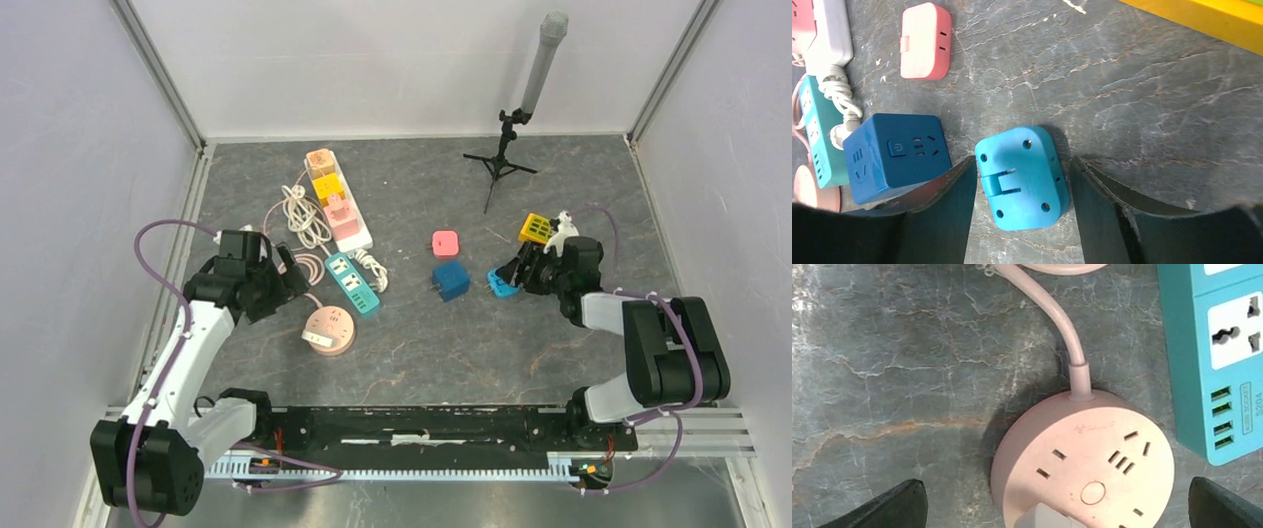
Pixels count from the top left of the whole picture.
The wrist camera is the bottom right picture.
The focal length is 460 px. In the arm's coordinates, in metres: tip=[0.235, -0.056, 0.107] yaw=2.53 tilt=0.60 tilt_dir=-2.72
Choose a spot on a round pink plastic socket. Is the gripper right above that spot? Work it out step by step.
Round pink plastic socket: at (1082, 458)
Going straight down, the gripper lands at: (992, 402)
Error right in the picture ≈ 0.039 m
Error up in the picture ≈ -0.026 m
Picture right, in the arm's axes = (cos(yaw), sin(yaw)) = (cos(2.53), sin(2.53)) = (-0.819, 0.574)
Picture up, in the arm's axes = (-sin(yaw), cos(yaw)) = (-0.574, -0.819)
Move = error right × picture right + error up × picture up = 0.039 × (-0.819, 0.574) + (-0.026) × (-0.574, -0.819) = (-0.017, 0.044) m
Goal = tip + move = (0.235, -0.056) + (-0.017, 0.044) = (0.218, -0.012) m
Length of the move = √((-0.017)² + 0.044²) = 0.047 m
Lined up (within 0.02 m)? 0.047 ≥ 0.02, so no
